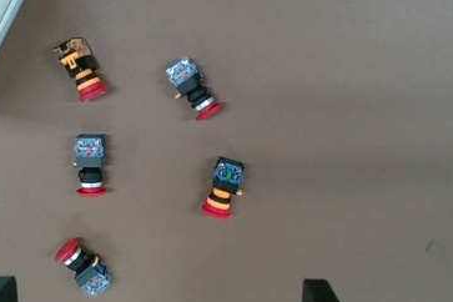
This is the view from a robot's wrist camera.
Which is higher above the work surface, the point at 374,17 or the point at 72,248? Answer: the point at 72,248
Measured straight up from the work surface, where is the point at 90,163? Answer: 22 mm
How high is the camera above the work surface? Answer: 626 mm
